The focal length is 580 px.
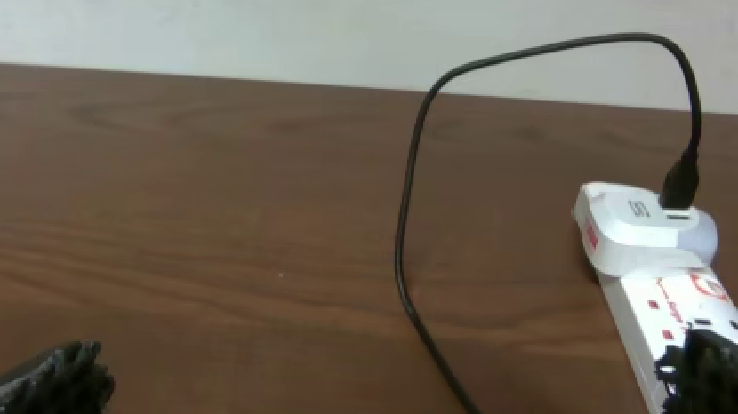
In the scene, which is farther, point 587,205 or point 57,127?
point 57,127

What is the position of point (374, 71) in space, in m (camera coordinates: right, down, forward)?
(0.006, -0.144, 0.608)

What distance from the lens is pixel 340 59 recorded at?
603 mm

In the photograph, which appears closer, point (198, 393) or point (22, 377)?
point (22, 377)

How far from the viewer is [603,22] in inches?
22.03

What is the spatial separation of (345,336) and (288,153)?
0.212 m

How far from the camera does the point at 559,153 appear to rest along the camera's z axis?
495 millimetres

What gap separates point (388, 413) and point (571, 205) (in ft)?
0.752

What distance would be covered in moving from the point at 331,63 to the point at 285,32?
0.057 m

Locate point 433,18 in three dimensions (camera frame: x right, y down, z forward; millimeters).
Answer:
(65, -190, 571)

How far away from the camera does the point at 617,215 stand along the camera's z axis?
32.9 centimetres

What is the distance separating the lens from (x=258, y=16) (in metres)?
0.585

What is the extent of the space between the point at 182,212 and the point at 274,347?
15.1 cm

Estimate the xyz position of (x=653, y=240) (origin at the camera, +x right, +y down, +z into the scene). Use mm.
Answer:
(158, 19, 319)

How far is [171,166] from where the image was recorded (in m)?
0.468

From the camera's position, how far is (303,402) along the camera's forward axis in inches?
11.18

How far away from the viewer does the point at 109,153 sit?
48.4cm

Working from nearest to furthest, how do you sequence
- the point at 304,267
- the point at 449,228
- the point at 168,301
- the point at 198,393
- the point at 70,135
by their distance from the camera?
the point at 198,393
the point at 168,301
the point at 304,267
the point at 449,228
the point at 70,135

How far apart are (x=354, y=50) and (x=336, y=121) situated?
0.328 ft

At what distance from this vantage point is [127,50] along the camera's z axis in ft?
2.028

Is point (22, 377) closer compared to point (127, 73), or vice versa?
point (22, 377)

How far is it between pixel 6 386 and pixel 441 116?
501mm

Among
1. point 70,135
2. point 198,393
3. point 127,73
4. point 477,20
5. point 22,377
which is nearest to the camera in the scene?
point 22,377
